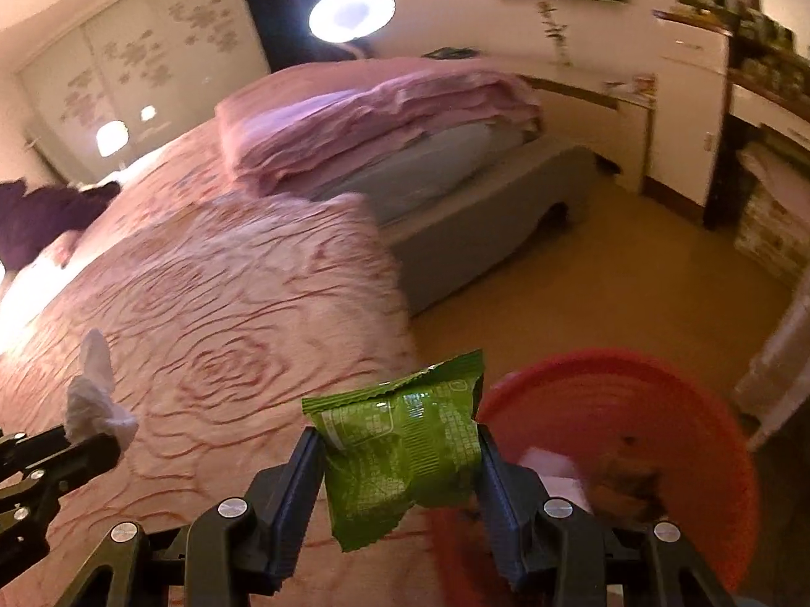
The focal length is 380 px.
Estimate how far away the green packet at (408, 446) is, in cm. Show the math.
Physical span ≈ 3.9 cm
Endpoints: (390, 382), (425, 506)
Span in pixels = √((425 − 390)² + (506 − 382)²) = 129 px
Distance = focal length × physical span / span in pixels = 380 × 3.9 / 129 = 11.5 cm
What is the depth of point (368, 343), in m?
0.222
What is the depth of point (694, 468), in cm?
19.3
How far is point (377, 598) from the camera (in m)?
0.129
